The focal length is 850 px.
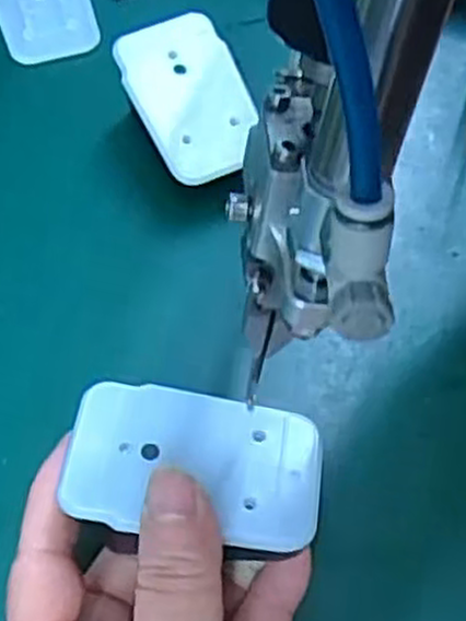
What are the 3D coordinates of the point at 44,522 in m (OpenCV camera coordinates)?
(-0.053, 0.059, 0.235)

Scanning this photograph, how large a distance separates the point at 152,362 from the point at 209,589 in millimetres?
118

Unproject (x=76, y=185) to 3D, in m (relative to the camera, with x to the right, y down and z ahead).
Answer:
(-0.067, -0.053, 0.356)

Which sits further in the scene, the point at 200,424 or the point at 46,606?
the point at 200,424

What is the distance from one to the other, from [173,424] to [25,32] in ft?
0.794

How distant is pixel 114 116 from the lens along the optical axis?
0.365 m

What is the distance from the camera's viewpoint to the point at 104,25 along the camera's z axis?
404 millimetres

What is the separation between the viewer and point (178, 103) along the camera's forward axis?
13.77 inches

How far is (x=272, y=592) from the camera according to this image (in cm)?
25.0

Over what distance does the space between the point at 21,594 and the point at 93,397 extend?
0.058 metres

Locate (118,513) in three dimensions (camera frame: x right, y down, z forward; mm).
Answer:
(-31, 54, 226)

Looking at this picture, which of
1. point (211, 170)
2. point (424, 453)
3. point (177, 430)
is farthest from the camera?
point (211, 170)

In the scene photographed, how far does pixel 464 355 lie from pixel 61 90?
0.208 meters

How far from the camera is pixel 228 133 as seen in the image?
0.343 metres

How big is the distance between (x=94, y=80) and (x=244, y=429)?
7.93 inches

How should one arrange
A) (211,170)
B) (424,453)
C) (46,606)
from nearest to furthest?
1. (46,606)
2. (424,453)
3. (211,170)

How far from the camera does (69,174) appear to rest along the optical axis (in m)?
0.359

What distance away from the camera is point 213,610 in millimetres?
206

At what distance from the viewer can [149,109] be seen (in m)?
0.356

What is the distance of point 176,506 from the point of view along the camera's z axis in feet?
0.703

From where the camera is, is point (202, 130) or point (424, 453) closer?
point (424, 453)

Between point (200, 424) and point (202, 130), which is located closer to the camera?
point (200, 424)

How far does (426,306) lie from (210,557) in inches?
7.26
